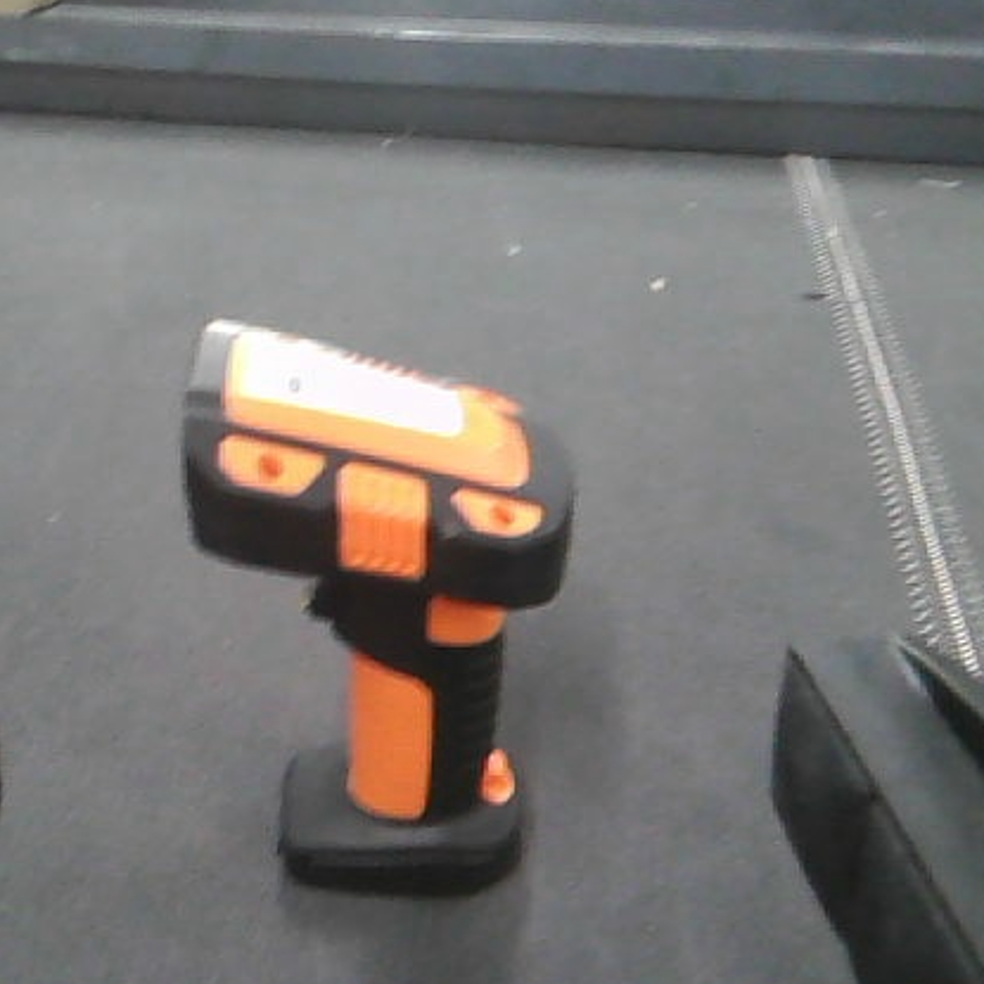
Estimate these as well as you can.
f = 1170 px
Operator: Report the longest visible dimension of the label @ 292,373.
Robot: 5.8 centimetres
Operator: Tell me how far into the scene the label @ 292,373 sits, measured from the camera.
Robot: 29.1 centimetres
